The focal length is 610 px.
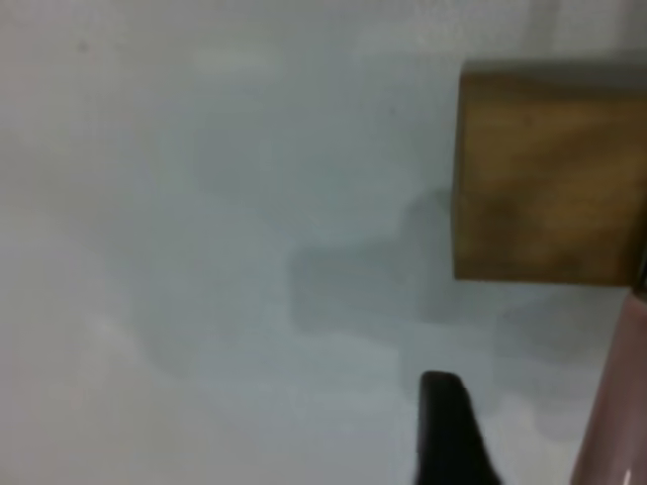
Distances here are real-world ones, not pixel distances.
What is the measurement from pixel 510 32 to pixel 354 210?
0.167ft

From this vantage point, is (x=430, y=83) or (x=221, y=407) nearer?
(x=430, y=83)

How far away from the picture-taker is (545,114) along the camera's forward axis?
104 mm

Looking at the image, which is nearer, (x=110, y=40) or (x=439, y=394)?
(x=439, y=394)

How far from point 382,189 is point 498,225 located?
0.129 ft

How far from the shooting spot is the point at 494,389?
161 mm

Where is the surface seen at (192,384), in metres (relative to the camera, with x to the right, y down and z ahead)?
(-0.036, 0.040, 0.179)

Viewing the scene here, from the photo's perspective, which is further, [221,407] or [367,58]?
[221,407]

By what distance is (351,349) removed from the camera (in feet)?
0.538

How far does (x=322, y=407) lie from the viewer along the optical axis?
0.570 feet

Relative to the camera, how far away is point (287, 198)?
0.491 ft

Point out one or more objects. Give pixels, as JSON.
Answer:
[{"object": "pink handle", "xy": [612, 403]}]

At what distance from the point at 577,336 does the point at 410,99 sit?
71mm

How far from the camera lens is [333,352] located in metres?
0.166

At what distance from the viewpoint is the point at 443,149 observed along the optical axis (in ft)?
0.453

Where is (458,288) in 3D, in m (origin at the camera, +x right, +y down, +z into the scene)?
(0.034, 0.010, 0.151)

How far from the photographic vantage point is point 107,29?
0.462 ft
